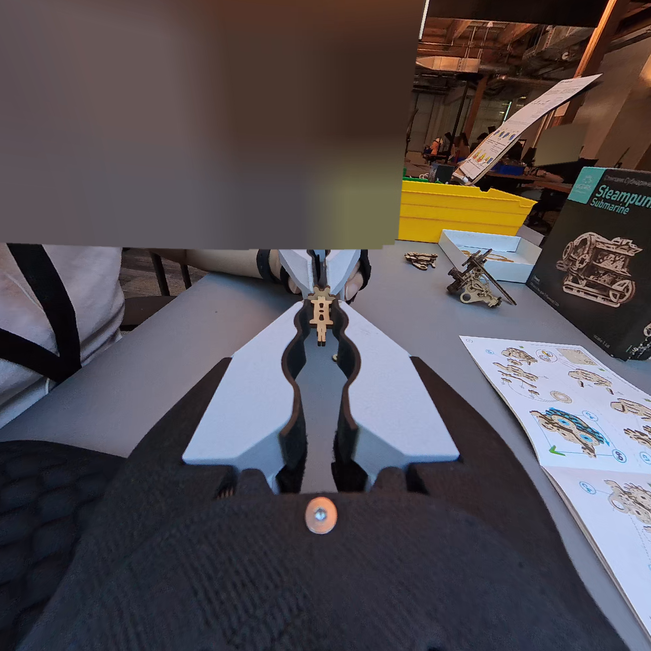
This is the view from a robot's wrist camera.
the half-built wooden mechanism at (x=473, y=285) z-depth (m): 0.374
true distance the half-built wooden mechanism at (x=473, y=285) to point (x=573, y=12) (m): 5.852
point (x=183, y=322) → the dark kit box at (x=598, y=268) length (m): 0.484
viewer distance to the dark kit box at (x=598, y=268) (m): 0.324
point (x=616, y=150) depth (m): 4.907
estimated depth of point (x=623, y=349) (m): 0.290
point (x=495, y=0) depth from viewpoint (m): 3.517
